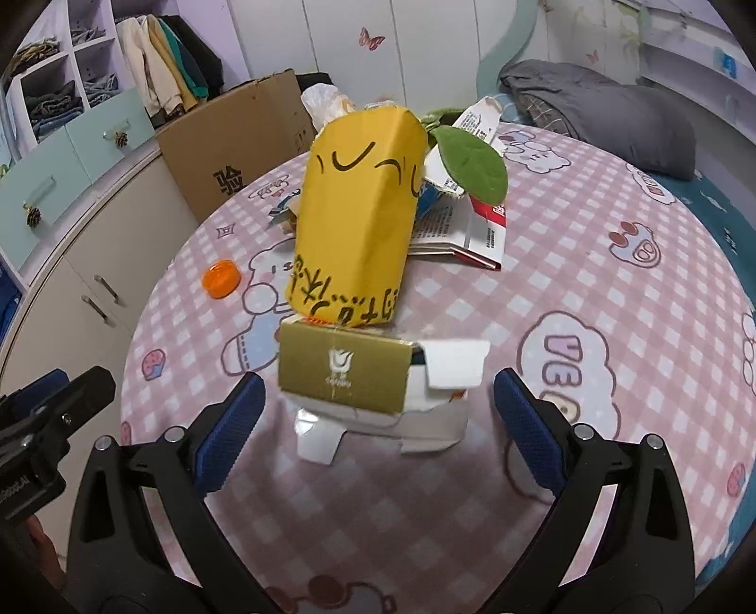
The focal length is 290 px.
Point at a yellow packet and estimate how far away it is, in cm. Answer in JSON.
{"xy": [363, 177], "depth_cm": 10.1}
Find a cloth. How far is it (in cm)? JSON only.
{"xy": [190, 101], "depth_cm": 74.7}
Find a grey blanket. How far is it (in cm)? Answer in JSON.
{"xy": [584, 94], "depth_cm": 65.7}
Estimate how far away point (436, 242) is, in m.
0.165
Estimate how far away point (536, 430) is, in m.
0.071
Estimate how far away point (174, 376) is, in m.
0.149
